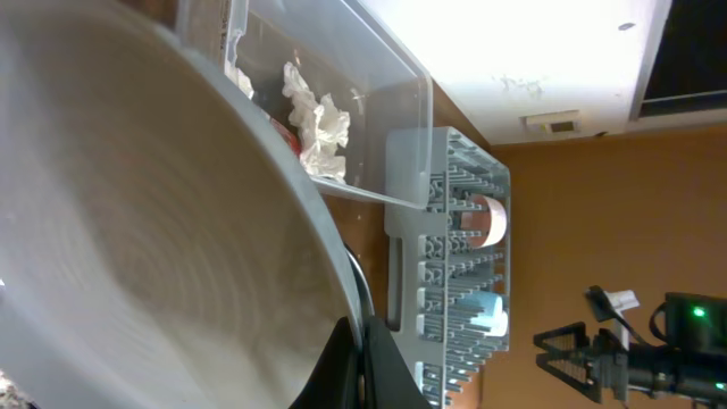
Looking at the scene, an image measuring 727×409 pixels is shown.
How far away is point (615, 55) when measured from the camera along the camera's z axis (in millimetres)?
624

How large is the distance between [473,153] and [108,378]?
1.954ft

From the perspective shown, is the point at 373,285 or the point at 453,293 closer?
the point at 373,285

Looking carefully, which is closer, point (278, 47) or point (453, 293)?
point (278, 47)

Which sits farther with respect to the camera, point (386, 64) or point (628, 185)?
point (628, 185)

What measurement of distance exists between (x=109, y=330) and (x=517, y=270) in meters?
1.046

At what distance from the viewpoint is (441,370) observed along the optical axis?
53.0 centimetres

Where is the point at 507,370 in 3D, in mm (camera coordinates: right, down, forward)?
(398, 464, 1031)

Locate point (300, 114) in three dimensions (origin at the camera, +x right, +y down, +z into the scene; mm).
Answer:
(-65, -92, 370)

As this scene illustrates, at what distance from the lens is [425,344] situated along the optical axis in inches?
21.38

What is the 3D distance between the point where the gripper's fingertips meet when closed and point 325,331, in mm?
16

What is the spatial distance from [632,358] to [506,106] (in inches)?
22.53

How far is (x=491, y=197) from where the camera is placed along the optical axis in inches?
32.22

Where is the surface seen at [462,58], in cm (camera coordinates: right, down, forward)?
(17.9, -27.1, 67.7)

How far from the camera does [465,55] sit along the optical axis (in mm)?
669

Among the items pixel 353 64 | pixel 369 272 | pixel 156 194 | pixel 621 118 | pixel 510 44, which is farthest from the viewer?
pixel 621 118

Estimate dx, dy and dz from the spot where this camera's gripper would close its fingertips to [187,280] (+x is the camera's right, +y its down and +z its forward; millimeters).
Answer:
(-63, -7, 37)

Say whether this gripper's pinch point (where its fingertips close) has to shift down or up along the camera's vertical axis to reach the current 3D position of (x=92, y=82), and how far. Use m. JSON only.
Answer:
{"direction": "up", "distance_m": 0.072}

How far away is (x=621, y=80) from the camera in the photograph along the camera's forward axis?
0.696 metres

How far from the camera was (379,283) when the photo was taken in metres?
0.567

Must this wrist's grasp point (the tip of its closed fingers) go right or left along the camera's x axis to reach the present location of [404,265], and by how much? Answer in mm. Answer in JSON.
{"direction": "right", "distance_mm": 61}

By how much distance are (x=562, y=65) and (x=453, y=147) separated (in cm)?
28.0

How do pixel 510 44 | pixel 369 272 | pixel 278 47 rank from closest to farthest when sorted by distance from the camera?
pixel 278 47, pixel 369 272, pixel 510 44

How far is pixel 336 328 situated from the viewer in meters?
0.084

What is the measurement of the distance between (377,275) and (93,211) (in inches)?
17.82

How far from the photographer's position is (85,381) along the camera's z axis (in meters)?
0.149

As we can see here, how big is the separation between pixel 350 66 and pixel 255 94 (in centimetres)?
14.8
